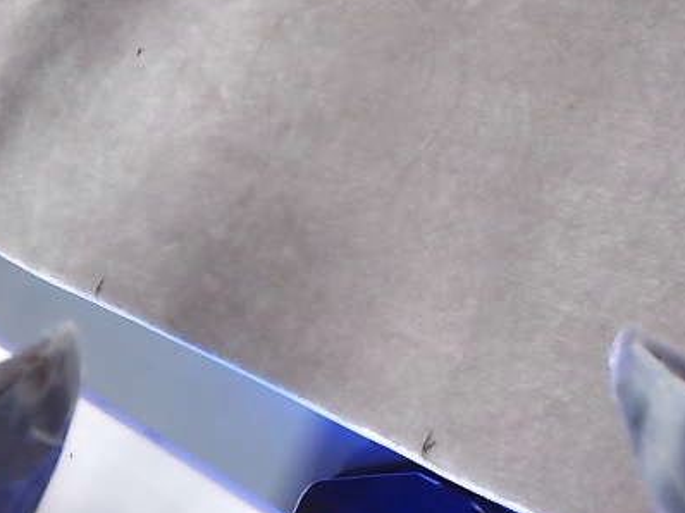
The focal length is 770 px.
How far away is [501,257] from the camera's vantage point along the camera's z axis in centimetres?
34.4

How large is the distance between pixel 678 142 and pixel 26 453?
0.955 feet

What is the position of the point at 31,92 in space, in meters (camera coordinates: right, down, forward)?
(-0.214, -0.113, 0.532)

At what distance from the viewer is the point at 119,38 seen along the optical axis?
0.509 meters

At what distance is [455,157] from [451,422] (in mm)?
123

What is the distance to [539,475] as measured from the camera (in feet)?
1.021

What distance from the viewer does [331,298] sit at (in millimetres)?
377

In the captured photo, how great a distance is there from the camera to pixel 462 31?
38.9 centimetres

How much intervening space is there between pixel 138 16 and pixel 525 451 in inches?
14.55

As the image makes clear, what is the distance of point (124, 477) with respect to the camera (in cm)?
39.9

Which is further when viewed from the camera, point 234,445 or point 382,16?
point 234,445

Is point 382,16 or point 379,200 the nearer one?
point 379,200

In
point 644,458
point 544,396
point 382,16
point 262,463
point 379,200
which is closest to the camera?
point 644,458

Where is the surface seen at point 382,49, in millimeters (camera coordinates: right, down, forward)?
(22, -111, 408)

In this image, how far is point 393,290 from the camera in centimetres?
36.4

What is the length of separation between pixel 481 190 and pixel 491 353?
0.250 feet

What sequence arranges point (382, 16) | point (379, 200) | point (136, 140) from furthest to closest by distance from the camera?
point (136, 140) → point (382, 16) → point (379, 200)

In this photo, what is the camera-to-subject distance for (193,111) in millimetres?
458

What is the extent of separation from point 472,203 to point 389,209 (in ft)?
0.137

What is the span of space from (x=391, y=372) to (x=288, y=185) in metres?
0.118

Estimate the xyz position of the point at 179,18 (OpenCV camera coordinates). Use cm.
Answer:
(-10.4, -15.3, 48.9)

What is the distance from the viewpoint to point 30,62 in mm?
545

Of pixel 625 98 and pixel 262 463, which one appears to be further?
pixel 262 463
